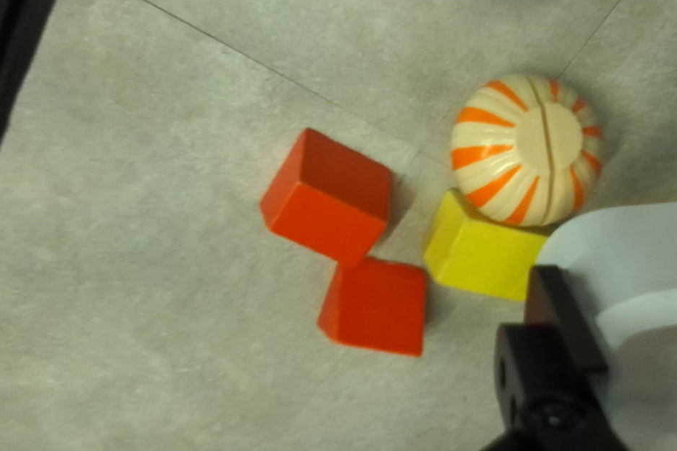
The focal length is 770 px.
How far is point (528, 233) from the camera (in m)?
0.297
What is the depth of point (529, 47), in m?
0.287
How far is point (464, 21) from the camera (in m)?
0.279
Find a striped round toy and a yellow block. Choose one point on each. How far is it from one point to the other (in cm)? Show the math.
Striped round toy: pixel (524, 137), depth ~ 26.3 cm
Yellow block: pixel (481, 253), depth ~ 30.1 cm
Offset across the image ~ 3.9 cm
Depth offset = 30.1 - 26.3 = 3.8 cm
Straight-line distance = sqrt(offset across the image**2 + depth offset**2) = sqrt(3.9**2 + 3.8**2) = 5.4 cm
